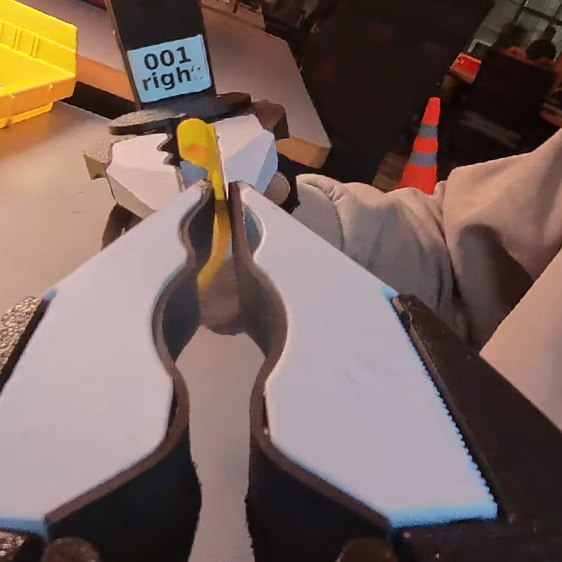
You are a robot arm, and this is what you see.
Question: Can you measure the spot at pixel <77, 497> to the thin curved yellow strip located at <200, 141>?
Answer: 9.8 centimetres

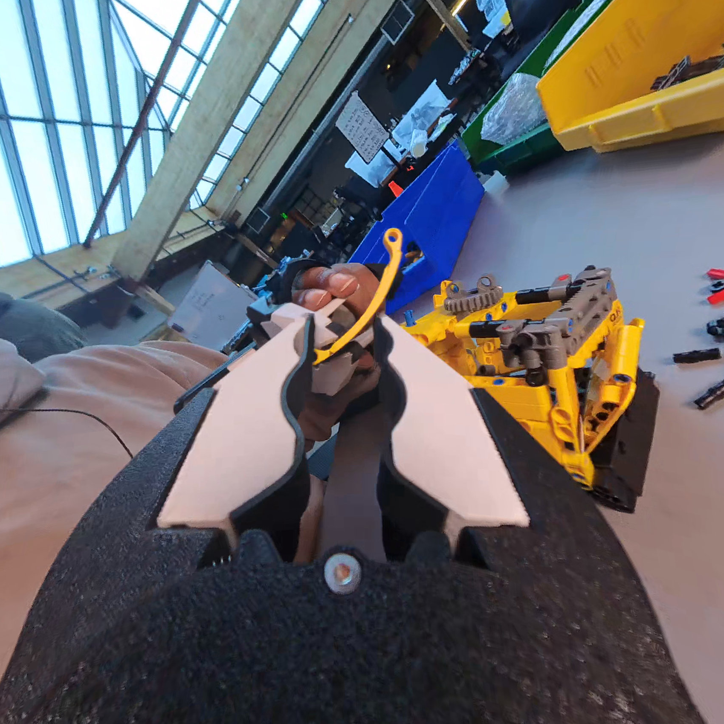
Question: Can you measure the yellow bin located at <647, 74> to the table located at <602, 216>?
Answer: 18.7 centimetres

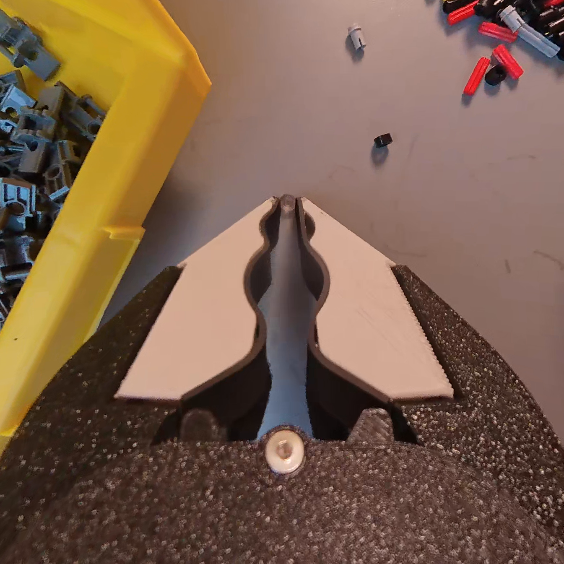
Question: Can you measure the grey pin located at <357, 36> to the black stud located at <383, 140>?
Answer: 4.7 centimetres

